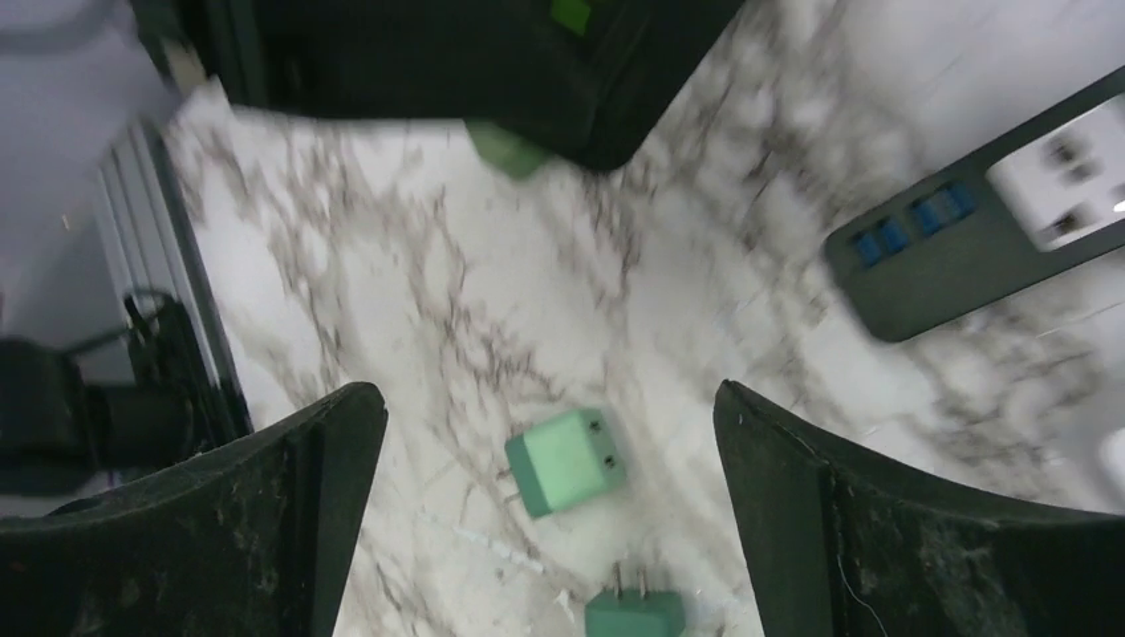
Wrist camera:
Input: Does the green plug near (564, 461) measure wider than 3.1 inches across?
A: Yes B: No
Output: B
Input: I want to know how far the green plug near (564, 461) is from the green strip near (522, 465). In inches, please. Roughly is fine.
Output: 1 inch
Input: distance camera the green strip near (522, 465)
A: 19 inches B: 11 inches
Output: B
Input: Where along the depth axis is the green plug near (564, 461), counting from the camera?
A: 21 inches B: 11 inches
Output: B
